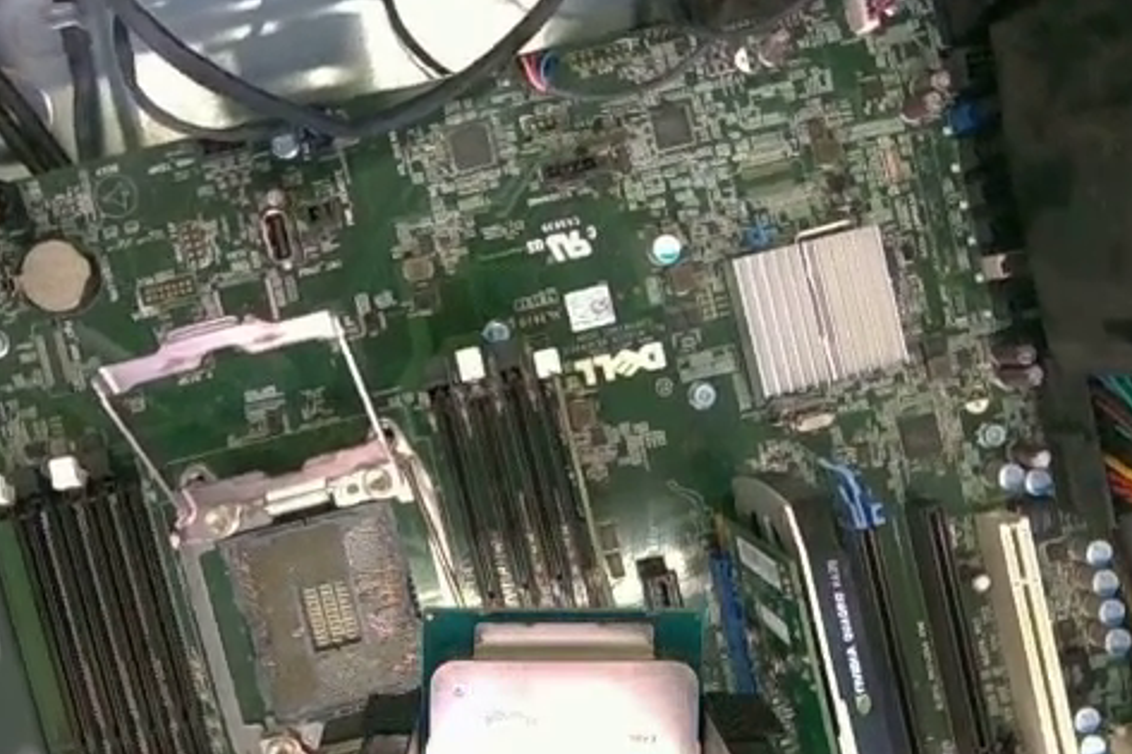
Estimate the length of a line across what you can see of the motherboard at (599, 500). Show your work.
Real size: about 31.4 cm
Opposite edges: (12, 623), (1040, 409)
Size in pixels = sqrt((1040 - 12)^2 + (623 - 409)^2) = 1050 px
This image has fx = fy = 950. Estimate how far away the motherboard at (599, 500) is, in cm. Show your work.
Depth = focal length * real size / size in pixels = 950 * 31.4 / 1050 = 28.4 cm
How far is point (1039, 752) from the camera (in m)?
0.278
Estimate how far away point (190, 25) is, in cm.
28.5
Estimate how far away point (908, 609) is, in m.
0.286
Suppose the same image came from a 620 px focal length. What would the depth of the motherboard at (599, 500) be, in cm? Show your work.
Depth = focal length * real size / size in pixels = 620 * 31.4 / 1050 = 18.5 cm
